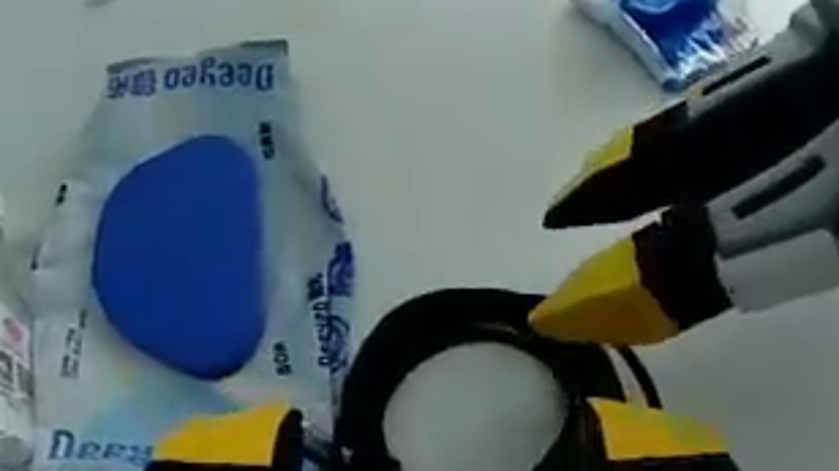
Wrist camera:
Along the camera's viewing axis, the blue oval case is 0.21 m out.
